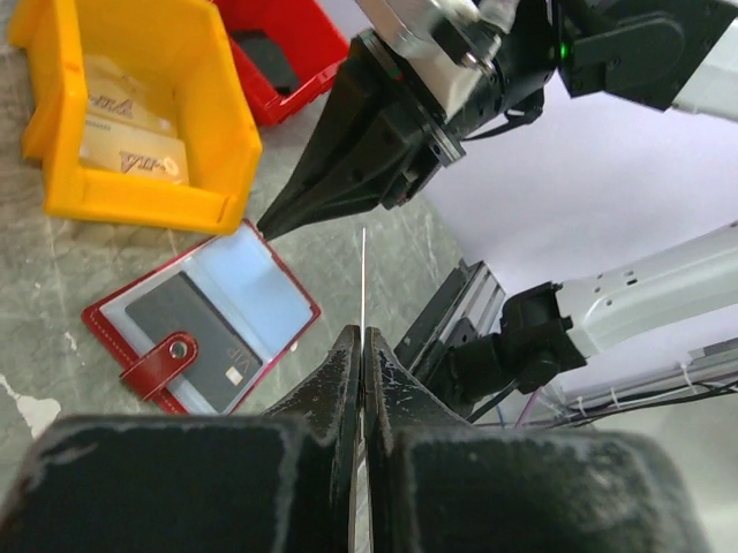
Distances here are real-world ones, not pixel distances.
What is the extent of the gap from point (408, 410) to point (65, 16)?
0.282m

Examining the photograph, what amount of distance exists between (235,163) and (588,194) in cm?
53.9

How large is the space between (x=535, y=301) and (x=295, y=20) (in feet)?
1.360

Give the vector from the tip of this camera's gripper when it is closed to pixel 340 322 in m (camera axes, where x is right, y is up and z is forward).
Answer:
(-0.027, -0.021, 0.271)

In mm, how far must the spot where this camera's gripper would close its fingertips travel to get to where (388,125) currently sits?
113

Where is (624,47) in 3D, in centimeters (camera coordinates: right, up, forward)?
(13.5, 12.2, 23.5)

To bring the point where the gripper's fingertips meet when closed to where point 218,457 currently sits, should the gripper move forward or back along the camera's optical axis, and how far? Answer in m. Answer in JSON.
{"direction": "back", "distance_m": 0.117}

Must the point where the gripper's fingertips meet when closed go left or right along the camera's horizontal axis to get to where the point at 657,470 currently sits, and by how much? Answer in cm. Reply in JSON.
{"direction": "right", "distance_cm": 1.9}

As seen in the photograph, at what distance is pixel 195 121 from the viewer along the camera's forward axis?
34.7cm

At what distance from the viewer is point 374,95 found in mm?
220

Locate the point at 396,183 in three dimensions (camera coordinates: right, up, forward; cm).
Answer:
(1.7, 5.8, 27.3)

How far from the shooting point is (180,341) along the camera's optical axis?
257mm

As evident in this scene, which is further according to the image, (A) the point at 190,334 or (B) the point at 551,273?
(B) the point at 551,273

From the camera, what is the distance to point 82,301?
0.842ft

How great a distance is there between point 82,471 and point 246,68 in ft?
1.462

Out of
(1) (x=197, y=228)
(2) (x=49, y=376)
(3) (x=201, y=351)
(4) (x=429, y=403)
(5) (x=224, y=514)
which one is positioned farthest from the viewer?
(1) (x=197, y=228)

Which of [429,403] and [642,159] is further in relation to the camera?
[642,159]

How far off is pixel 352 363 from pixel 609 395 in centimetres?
76.3

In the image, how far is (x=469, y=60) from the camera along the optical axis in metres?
0.170

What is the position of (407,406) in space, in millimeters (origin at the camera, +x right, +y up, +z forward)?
(7, -23, 82)

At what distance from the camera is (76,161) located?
23.5cm

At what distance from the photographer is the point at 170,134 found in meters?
0.346

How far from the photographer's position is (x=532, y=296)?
0.459m

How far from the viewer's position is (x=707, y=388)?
655 mm

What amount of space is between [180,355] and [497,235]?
592 millimetres

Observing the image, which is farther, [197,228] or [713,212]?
[713,212]

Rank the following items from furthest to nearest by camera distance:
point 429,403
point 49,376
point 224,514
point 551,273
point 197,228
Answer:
point 551,273
point 197,228
point 49,376
point 429,403
point 224,514
